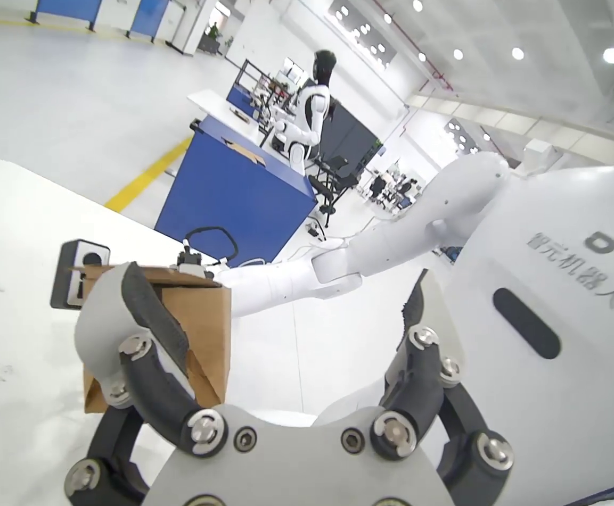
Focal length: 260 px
What is the Euclidean distance between the surface at (309,194) and the surface at (475,375)? Use m.
1.12 m

Depth of the surface at (143,415) from the viewer? Use m.
0.06 m

How far from the camera would you say the surface at (309,194) is? Use m.
1.27 m

Compute the depth of the surface at (394,19) in camera coordinates. Use m.
5.47 m

